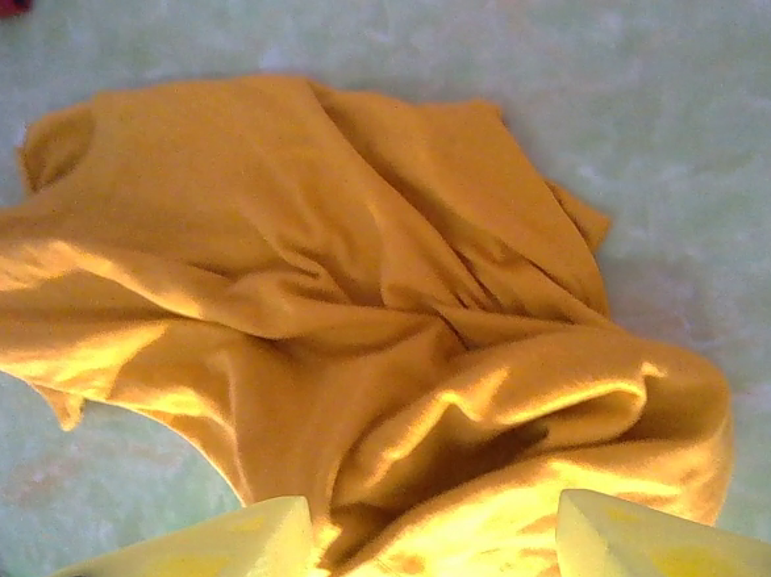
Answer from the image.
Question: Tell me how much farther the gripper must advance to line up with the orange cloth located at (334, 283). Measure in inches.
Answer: 6.8 inches

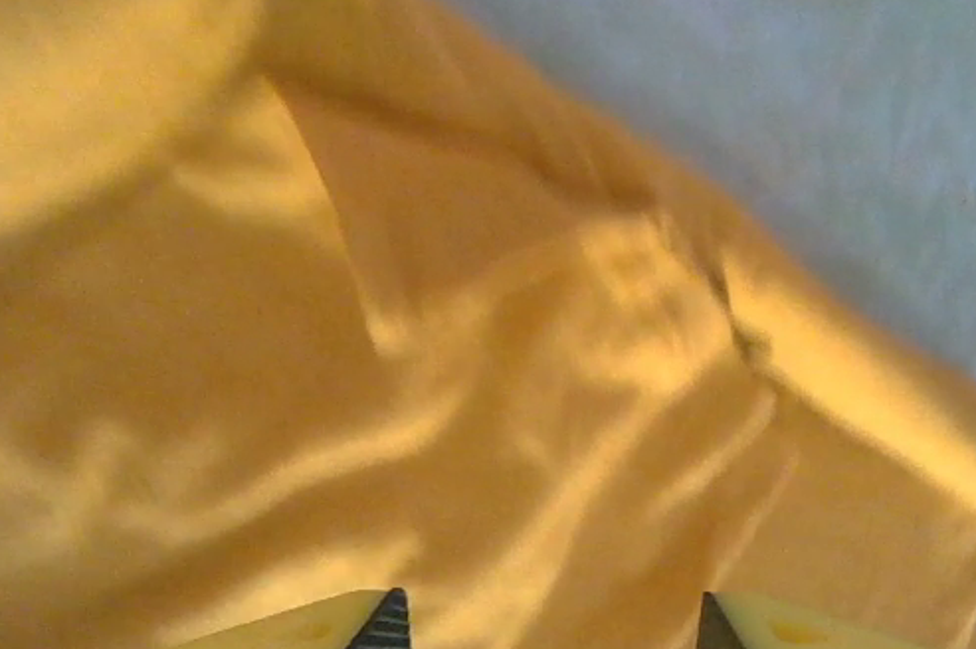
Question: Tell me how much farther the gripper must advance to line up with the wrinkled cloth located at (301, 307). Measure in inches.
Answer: 2.4 inches

